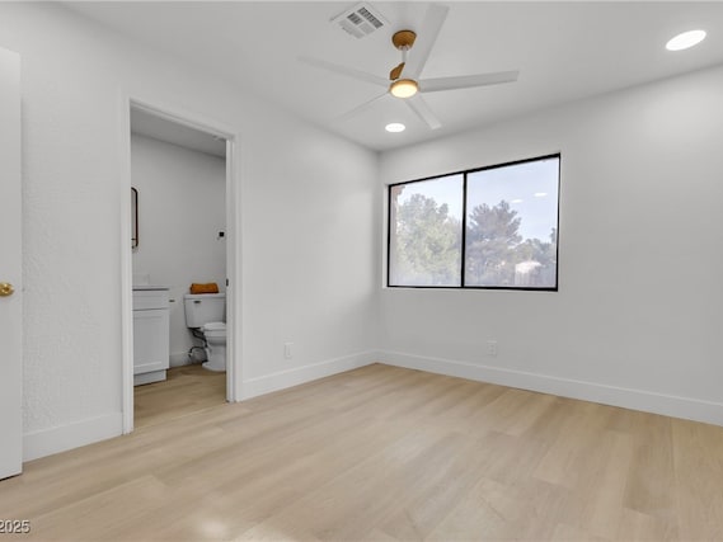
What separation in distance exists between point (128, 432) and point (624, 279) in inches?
141

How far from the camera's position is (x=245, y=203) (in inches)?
118

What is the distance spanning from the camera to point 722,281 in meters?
2.48

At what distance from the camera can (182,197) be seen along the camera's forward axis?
4.35 m

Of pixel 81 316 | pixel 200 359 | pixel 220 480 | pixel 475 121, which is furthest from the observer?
pixel 200 359

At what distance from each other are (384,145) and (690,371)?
10.9ft

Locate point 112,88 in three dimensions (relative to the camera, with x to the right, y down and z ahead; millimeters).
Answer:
(-1497, -1101, 2272)

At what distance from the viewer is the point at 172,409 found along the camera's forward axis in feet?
9.11

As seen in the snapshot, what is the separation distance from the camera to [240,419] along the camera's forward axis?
2.58m

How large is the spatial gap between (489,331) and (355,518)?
2.39m

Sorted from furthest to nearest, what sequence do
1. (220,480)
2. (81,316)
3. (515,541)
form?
(81,316)
(220,480)
(515,541)

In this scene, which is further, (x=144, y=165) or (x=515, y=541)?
(x=144, y=165)

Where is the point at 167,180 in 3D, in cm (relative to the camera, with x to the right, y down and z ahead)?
(-217, -101, 421)

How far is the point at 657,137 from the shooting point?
2709 millimetres

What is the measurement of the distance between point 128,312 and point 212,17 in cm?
182

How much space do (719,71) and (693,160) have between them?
0.58 m

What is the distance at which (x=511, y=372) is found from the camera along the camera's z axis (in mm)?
3367

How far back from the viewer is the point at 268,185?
3173 millimetres

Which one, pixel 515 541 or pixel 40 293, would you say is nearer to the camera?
pixel 515 541

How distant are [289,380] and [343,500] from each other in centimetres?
180

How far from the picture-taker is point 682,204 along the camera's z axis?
2618 millimetres

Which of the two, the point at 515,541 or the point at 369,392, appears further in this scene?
the point at 369,392

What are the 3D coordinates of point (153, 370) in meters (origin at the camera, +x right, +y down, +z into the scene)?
(-1.95, 0.93, 3.53)
